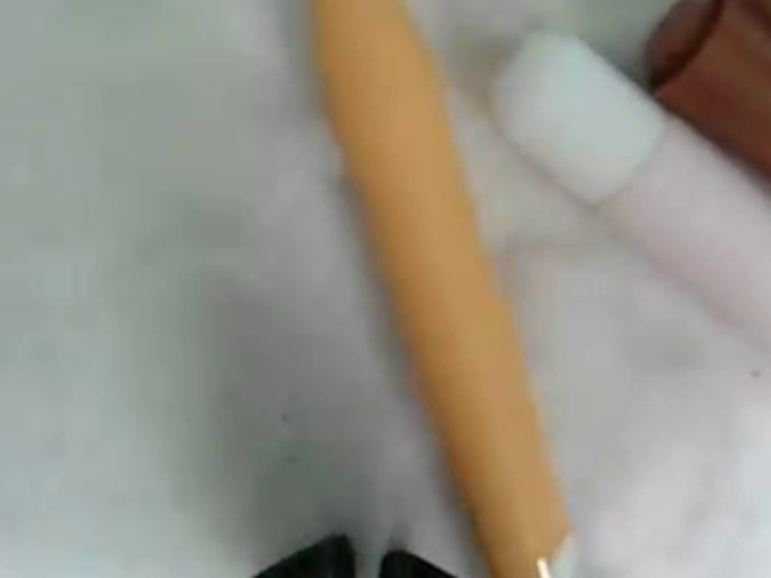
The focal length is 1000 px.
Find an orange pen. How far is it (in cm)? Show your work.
Pixel: (441, 341)
Endpoints: (403, 339), (506, 304)
Span in pixels = √((506 - 403)² + (339 - 304)²) = 109 px
Real span ≈ 1.3 cm
Distance from the camera = focal length × real span / span in pixels = 1000 × 1.3 / 109 = 11.9 cm
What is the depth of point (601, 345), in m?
0.126
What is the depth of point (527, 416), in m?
0.123
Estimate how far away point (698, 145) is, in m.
0.113
